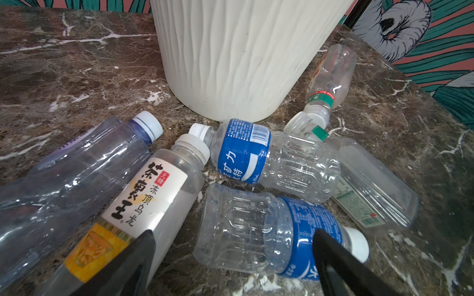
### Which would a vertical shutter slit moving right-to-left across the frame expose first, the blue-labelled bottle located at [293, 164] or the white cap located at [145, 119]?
the blue-labelled bottle

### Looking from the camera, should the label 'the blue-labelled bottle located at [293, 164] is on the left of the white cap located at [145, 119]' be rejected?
yes

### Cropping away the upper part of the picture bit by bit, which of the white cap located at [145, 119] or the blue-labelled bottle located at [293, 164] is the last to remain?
the blue-labelled bottle

